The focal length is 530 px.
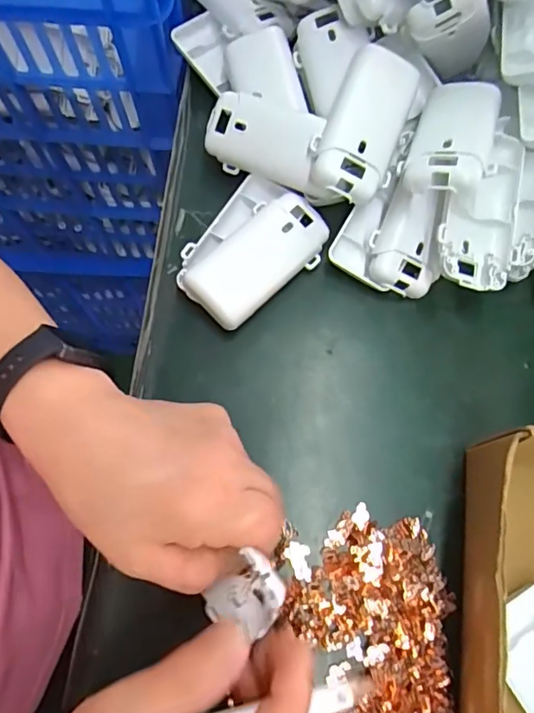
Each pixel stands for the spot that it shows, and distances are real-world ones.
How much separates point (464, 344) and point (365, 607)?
16.2cm

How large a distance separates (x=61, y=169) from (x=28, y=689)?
0.447 metres

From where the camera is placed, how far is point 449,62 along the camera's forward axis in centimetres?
35.1

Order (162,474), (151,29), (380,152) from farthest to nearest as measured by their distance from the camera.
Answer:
1. (151,29)
2. (380,152)
3. (162,474)

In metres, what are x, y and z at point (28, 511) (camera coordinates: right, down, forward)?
(-0.164, 0.107, 0.362)

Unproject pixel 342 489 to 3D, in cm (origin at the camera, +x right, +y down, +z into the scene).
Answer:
(4.2, 7.4, 29.4)

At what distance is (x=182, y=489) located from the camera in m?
0.208

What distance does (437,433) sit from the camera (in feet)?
0.999

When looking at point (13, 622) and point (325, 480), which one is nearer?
point (325, 480)

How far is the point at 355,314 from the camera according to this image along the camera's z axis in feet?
1.063

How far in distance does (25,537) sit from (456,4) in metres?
0.422

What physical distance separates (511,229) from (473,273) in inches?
1.30

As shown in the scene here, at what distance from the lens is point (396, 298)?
32.8cm

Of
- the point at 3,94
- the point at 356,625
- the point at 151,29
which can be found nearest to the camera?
the point at 356,625

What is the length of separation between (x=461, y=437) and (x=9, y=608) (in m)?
0.298

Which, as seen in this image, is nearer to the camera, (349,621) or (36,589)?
(349,621)

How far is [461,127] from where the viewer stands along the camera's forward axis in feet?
0.964

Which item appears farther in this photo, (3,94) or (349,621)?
(3,94)

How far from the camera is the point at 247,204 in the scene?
13.32 inches

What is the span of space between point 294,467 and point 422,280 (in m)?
0.137

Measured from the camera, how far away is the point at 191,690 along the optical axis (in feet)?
0.648

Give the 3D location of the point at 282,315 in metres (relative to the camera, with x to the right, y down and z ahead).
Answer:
(0.010, -0.025, 0.323)

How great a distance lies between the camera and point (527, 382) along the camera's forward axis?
31.7 centimetres
